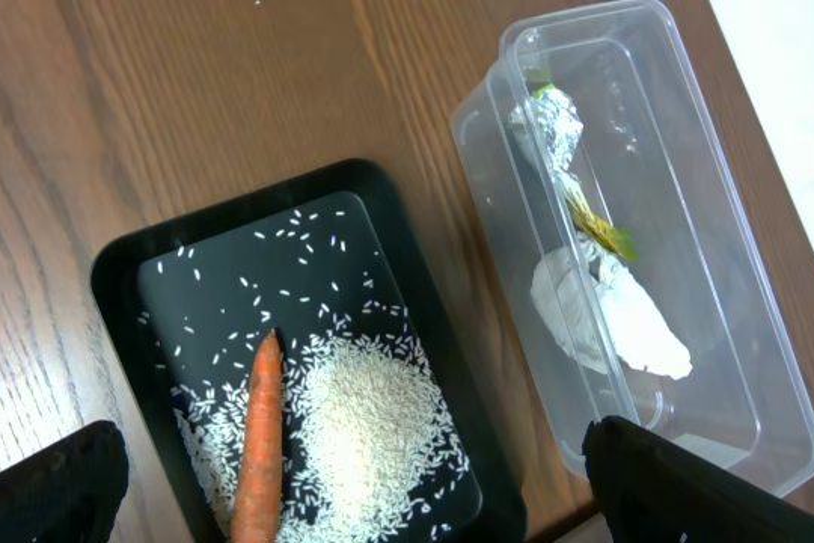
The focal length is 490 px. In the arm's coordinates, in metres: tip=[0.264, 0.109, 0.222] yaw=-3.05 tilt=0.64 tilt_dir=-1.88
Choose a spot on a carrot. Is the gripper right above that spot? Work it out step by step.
Carrot: at (261, 447)
Going straight down, the gripper lands at: (252, 366)
Offset right in the picture ≈ 0.006 m
Offset up in the picture ≈ -0.047 m
Picture right, in the arm's axes = (cos(yaw), sin(yaw)) = (cos(-3.05), sin(-3.05)) = (-0.996, -0.091)
Picture up, in the arm's axes = (-sin(yaw), cos(yaw)) = (0.091, -0.996)
Move = offset right × picture right + offset up × picture up = 0.006 × (-0.996, -0.091) + (-0.047) × (0.091, -0.996) = (-0.010, 0.046) m
New position = tip + move = (0.264, 0.109) + (-0.010, 0.046) = (0.254, 0.155) m
Distance to move = √((-0.010)² + 0.046²) = 0.047 m
Lined up (within 0.02 m)? 0.047 ≥ 0.02, so no
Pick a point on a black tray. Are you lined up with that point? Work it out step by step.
Black tray: at (347, 187)
Going straight down, the gripper lands at: (252, 366)
Offset right in the picture ≈ 0.060 m
Offset up in the picture ≈ 0.119 m
Picture right, in the arm's axes = (cos(yaw), sin(yaw)) = (cos(-3.05), sin(-3.05)) = (-0.996, -0.091)
Picture up, in the arm's axes = (-sin(yaw), cos(yaw)) = (0.091, -0.996)
Move = offset right × picture right + offset up × picture up = 0.060 × (-0.996, -0.091) + 0.119 × (0.091, -0.996) = (-0.049, -0.124) m
New position = tip + move = (0.264, 0.109) + (-0.049, -0.124) = (0.215, -0.015) m
Distance to move = √((-0.049)² + (-0.124)²) = 0.133 m
Lined up (within 0.02 m)? 0.133 ≥ 0.02, so no
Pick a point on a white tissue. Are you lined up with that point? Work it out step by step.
White tissue: at (648, 347)
Going straight down, the gripper lands at: (252, 366)
Offset right in the picture ≈ 0.272 m
Offset up in the picture ≈ 0.012 m
Picture right, in the arm's axes = (cos(yaw), sin(yaw)) = (cos(-3.05), sin(-3.05)) = (-0.996, -0.091)
Picture up, in the arm's axes = (-sin(yaw), cos(yaw)) = (0.091, -0.996)
Move = offset right × picture right + offset up × picture up = 0.272 × (-0.996, -0.091) + 0.012 × (0.091, -0.996) = (-0.270, -0.037) m
New position = tip + move = (0.264, 0.109) + (-0.270, -0.037) = (-0.006, 0.072) m
Distance to move = √((-0.270)² + (-0.037)²) = 0.273 m
Lined up (within 0.02 m)? 0.273 ≥ 0.02, so no
